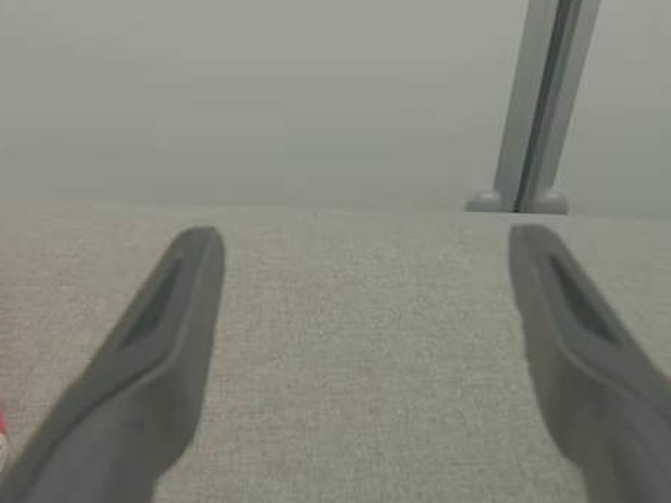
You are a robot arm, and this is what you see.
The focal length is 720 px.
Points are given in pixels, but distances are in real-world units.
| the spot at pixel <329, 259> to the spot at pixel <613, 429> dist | 11.6 inches. |
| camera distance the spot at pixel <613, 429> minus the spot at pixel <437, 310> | -10.0 inches. |
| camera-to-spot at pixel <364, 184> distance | 28.8 inches. |
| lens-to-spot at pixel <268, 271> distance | 13.9 inches. |
